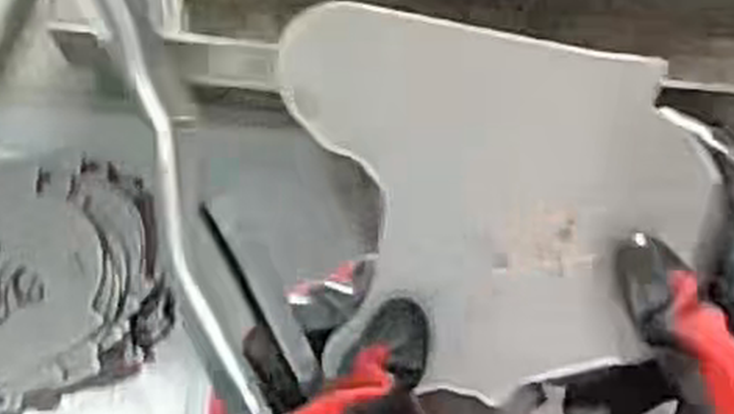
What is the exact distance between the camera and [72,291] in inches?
21.83

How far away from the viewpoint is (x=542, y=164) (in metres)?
0.363

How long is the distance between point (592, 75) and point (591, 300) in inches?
2.95

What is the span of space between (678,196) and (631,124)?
0.028m

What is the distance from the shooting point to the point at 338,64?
0.360 m

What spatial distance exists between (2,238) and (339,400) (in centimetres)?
29.3

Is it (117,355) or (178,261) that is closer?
(178,261)

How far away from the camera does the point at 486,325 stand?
36.2 cm

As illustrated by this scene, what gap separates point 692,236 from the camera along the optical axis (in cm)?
35.7

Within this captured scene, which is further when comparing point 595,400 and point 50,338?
point 50,338

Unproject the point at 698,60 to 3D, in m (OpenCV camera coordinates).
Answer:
(0.150, -0.066, 0.490)

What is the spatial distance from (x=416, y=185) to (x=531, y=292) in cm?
5.3

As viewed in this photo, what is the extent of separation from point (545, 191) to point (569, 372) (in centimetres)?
6.1

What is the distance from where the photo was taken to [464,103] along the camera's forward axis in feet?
1.190

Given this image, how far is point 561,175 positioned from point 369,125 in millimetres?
67

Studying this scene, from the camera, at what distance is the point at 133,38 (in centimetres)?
33.3

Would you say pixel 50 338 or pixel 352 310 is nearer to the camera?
pixel 352 310

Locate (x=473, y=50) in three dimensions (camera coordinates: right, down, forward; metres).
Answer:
(0.036, -0.052, 0.361)

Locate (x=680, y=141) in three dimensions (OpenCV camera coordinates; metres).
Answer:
(0.104, -0.022, 0.359)

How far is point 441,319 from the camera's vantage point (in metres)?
0.363

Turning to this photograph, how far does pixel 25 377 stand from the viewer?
1.793ft
